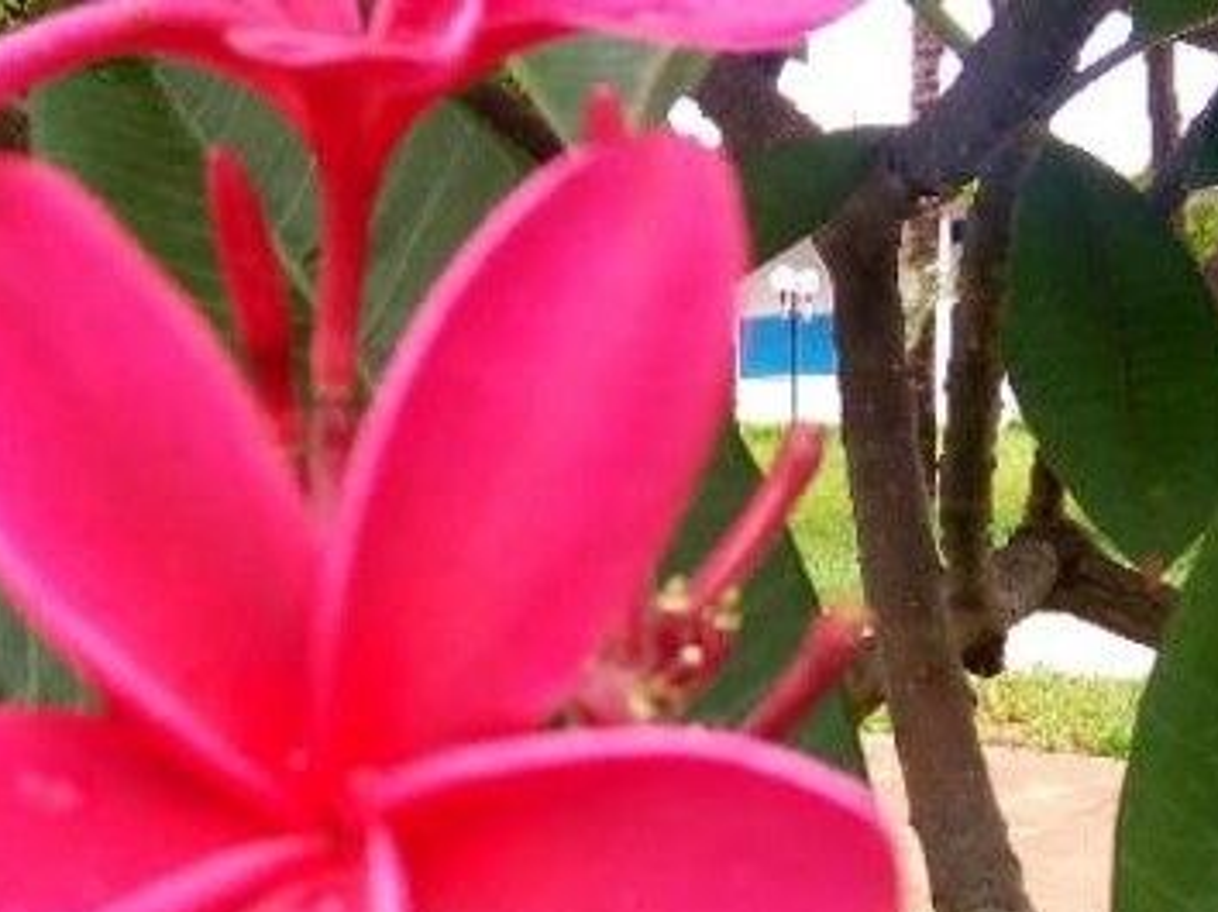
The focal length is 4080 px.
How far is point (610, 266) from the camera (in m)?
0.263
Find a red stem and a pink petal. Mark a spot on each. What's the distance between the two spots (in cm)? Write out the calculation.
Red stem: at (338, 318), depth ≈ 28.0 cm
Pink petal: at (101, 452), depth ≈ 26.6 cm
Difference across the image ≈ 1.8 cm
Depth difference = 28.0 - 26.6 = 1.4 cm
Straight-line distance = √(difference across the image² + depth difference²) = √(1.8² + 1.4²) = 2.3 cm
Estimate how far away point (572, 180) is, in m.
0.264
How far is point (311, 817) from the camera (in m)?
0.264
